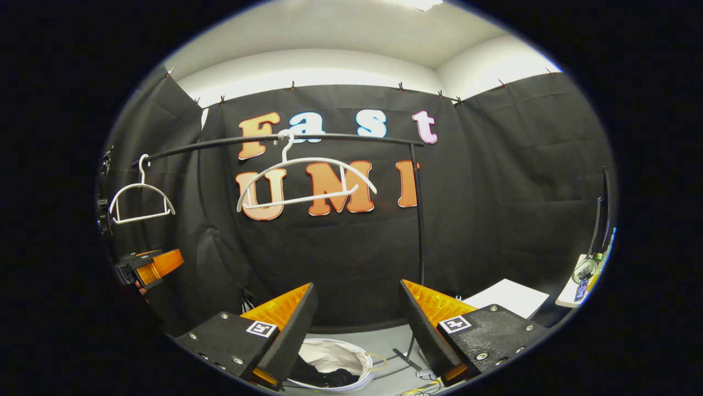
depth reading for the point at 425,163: 1101 mm
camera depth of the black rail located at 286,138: 399 mm
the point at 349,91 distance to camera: 1028 mm
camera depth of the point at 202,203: 775 mm
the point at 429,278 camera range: 1092 mm
